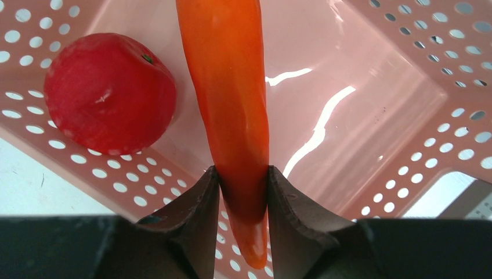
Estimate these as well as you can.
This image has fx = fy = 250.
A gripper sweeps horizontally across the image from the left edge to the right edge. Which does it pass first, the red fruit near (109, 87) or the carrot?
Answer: the red fruit
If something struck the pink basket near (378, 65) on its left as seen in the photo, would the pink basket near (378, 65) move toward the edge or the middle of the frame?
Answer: the edge
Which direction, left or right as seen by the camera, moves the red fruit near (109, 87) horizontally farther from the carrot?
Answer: left
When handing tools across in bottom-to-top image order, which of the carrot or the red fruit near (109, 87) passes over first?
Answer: the red fruit
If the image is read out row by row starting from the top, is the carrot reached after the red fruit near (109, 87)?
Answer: no
